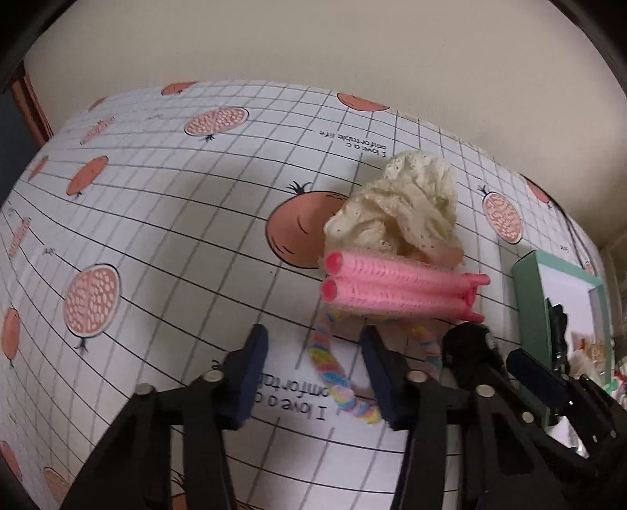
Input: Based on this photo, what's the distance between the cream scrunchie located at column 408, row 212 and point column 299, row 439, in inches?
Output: 5.2 inches
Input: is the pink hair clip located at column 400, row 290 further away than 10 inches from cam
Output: nope
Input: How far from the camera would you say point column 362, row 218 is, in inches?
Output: 4.9 inches
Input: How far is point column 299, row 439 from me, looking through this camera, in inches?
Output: 4.1 inches
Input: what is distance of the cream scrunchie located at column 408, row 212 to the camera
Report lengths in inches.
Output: 4.5 inches
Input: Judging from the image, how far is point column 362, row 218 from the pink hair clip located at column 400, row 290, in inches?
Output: 1.8 inches
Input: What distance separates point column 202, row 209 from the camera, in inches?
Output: 6.2 inches
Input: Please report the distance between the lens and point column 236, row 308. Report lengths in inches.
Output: 5.2 inches
